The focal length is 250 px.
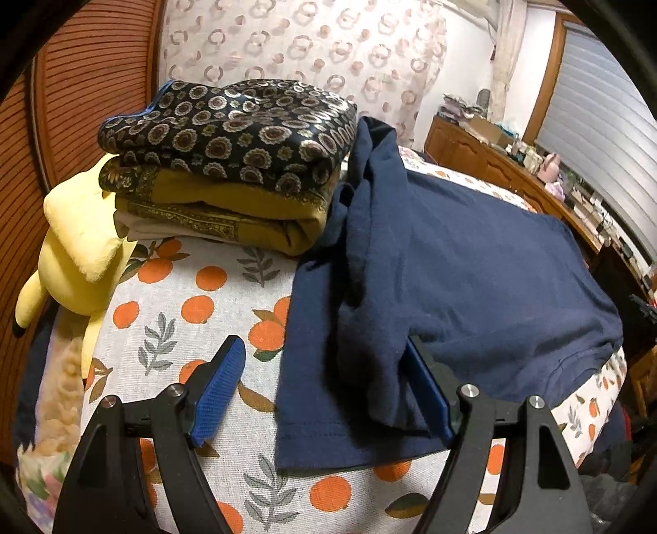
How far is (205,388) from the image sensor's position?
74 millimetres

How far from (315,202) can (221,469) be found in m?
0.149

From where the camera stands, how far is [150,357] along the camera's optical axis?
10.6 centimetres

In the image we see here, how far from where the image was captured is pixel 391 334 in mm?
107

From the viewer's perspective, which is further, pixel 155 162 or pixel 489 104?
pixel 489 104

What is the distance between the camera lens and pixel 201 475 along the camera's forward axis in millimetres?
45

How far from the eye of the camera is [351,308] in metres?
0.118

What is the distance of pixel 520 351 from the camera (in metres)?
0.125

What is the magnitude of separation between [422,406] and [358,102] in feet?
7.059

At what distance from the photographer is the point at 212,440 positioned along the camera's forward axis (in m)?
0.088

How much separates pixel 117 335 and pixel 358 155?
0.215 m

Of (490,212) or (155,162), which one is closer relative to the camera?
(155,162)

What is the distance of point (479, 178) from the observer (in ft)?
4.685

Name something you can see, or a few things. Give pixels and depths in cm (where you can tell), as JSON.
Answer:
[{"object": "navy T-shirt", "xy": [472, 267], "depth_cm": 20.2}, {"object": "yellow plush toy", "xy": [78, 255]}]

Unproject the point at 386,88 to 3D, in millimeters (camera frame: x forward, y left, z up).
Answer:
(1572, -506, 1500)

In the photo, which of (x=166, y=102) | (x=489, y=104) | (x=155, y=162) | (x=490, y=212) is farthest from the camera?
(x=489, y=104)

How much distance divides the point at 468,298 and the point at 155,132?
0.244 metres

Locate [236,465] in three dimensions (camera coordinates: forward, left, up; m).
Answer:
(0.084, 0.038, -0.082)
